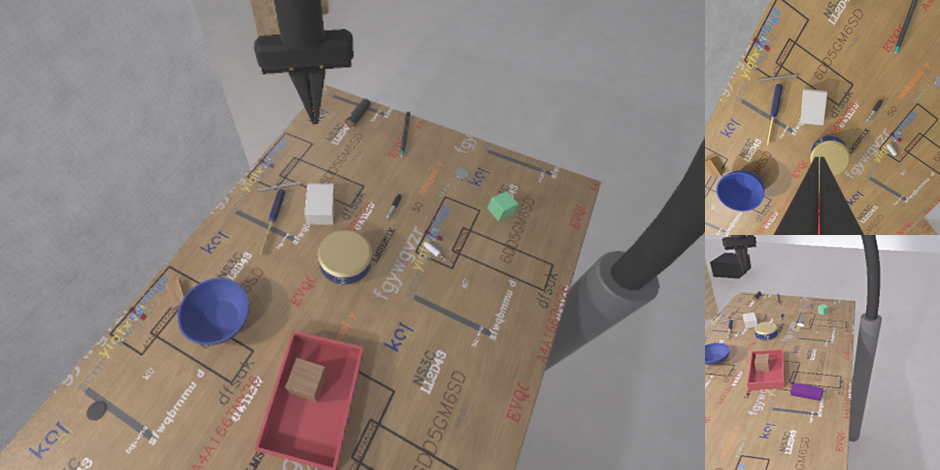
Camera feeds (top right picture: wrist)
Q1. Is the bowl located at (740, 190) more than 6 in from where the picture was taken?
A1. Yes

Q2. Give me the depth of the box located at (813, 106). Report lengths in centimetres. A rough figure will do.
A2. 29

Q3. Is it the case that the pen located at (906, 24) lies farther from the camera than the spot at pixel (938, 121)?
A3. No

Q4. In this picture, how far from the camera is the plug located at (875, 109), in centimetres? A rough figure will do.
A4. 31

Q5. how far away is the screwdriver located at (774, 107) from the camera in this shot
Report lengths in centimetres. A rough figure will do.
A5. 30

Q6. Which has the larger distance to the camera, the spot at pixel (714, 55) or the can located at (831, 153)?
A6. spot at pixel (714, 55)

